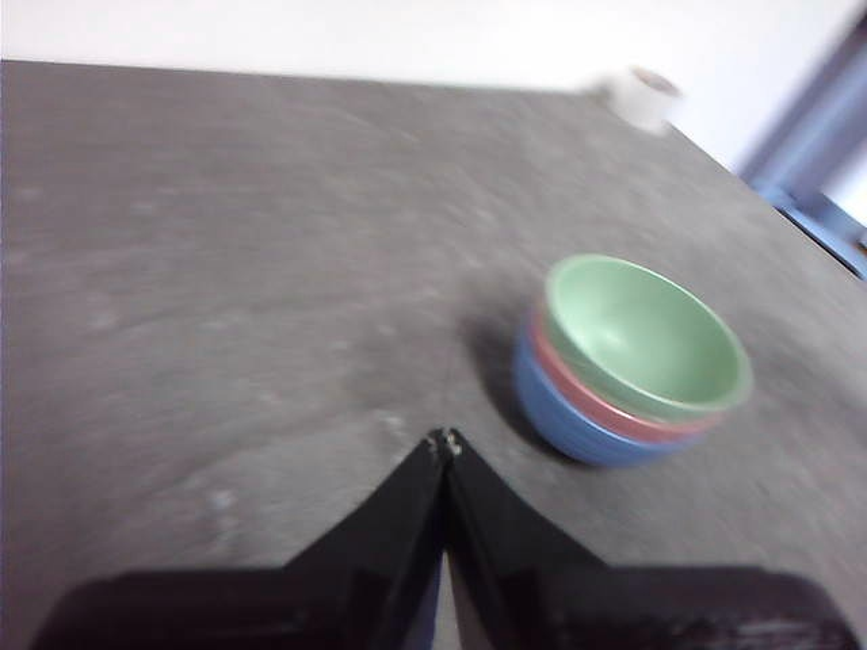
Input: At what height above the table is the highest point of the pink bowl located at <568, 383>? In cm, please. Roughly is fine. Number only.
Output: 9
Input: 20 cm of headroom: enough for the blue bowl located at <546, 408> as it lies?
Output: yes
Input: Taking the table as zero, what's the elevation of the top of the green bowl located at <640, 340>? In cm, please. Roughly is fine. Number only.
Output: 12
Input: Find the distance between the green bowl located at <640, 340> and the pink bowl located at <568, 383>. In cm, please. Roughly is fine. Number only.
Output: 14
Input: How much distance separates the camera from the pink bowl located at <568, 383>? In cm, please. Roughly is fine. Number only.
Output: 40
